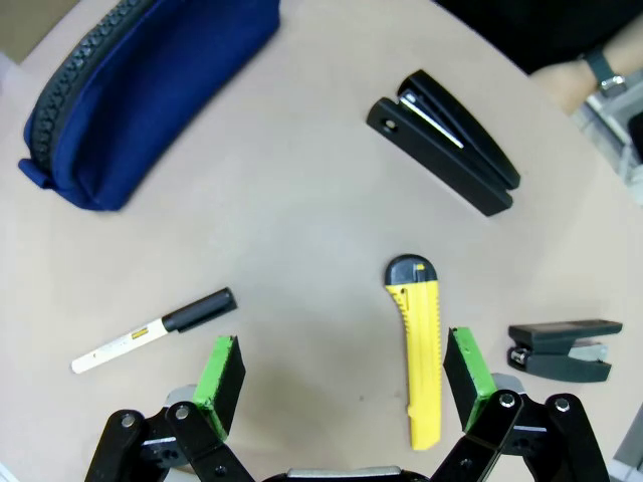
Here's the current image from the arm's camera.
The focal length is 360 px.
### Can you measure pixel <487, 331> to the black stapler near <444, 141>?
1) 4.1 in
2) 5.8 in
2) 5.8 in

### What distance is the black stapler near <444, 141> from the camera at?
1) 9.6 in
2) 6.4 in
1) 9.6 in

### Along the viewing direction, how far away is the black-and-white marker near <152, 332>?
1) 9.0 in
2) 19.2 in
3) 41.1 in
1) 9.0 in

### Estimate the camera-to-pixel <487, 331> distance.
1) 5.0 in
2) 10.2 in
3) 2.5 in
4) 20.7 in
2) 10.2 in

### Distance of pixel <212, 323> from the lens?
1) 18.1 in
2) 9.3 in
2) 9.3 in

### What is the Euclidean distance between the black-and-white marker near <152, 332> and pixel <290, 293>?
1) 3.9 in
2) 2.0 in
1) 3.9 in

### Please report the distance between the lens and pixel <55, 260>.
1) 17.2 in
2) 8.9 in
2) 8.9 in

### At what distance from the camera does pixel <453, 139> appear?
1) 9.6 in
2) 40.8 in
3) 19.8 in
1) 9.6 in

